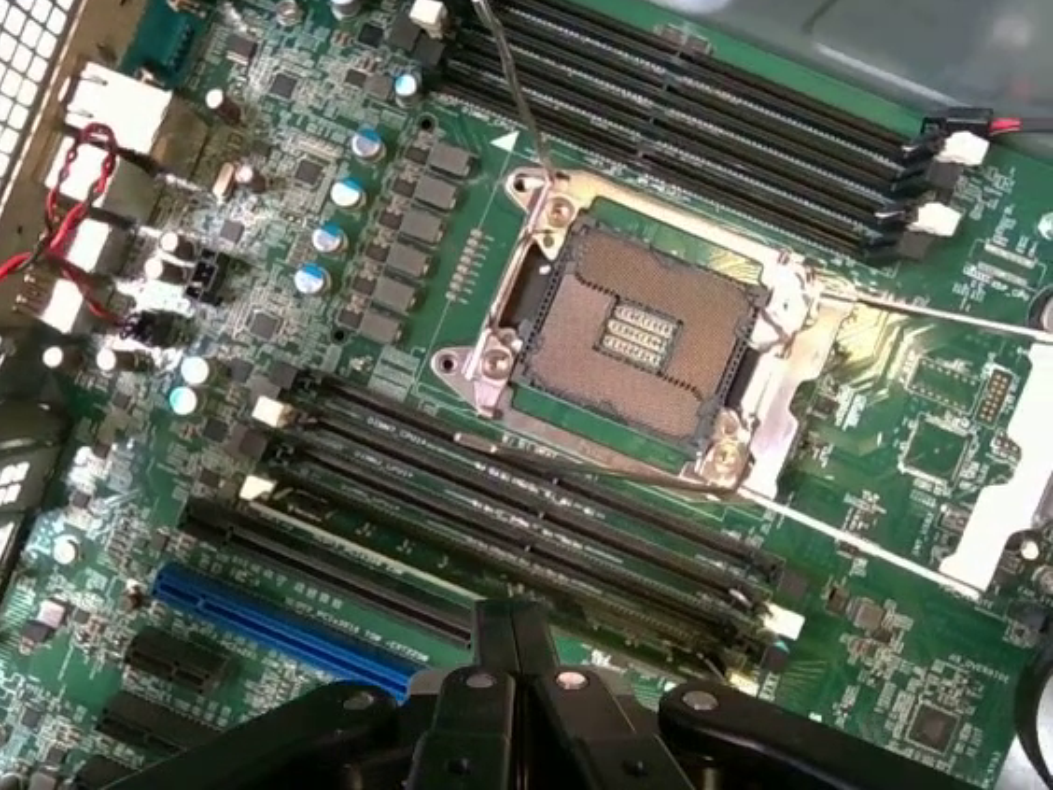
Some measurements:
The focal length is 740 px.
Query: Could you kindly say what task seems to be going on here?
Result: Working on a computer motherboard, perhaps assembling or disassembling it.
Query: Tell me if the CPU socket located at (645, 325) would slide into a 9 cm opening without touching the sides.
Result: yes
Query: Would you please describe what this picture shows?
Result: A black gripper is held over a green computer motherboard with an open processor socket, long black memory slots, a blue expansion slot and some red and black wires.
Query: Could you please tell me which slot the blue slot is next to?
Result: The blue slot is next to a long black slot on the green board.
